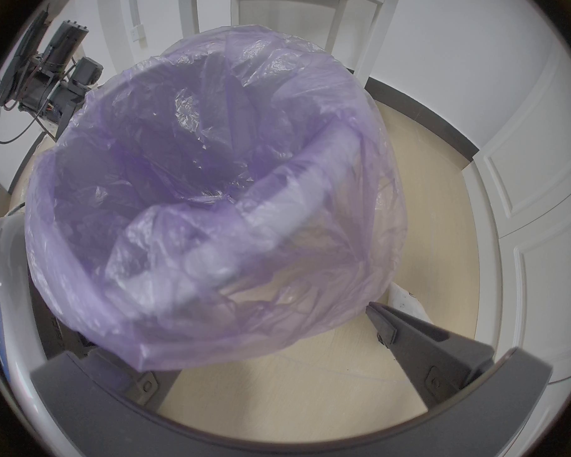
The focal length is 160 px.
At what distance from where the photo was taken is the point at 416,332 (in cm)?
4.8

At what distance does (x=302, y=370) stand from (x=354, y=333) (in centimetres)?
10.4

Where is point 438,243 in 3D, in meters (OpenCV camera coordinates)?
(0.391, 0.039, 0.317)

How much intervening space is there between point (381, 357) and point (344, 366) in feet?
0.248

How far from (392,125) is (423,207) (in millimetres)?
385

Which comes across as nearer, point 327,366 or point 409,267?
point 327,366

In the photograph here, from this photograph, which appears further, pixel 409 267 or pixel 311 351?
pixel 409 267

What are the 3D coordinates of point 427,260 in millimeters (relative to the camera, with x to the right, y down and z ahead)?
(328, 74, 297)

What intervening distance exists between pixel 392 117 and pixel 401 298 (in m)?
0.723

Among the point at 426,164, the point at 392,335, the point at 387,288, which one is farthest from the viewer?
the point at 426,164

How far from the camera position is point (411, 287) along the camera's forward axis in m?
0.271

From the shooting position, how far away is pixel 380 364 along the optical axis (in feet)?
0.696

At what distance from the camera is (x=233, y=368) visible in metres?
0.200

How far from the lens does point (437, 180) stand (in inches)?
16.11

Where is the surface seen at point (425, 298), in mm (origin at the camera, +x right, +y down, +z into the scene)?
(298, 151, 263)

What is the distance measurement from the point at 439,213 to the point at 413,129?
452 millimetres

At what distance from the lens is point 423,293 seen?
267 millimetres

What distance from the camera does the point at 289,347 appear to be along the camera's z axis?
222 millimetres

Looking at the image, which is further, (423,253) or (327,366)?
(423,253)

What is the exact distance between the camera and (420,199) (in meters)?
0.364

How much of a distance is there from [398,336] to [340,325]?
0.216 metres

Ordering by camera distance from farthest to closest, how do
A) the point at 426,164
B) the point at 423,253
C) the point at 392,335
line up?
the point at 426,164, the point at 423,253, the point at 392,335

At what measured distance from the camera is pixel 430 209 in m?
0.355
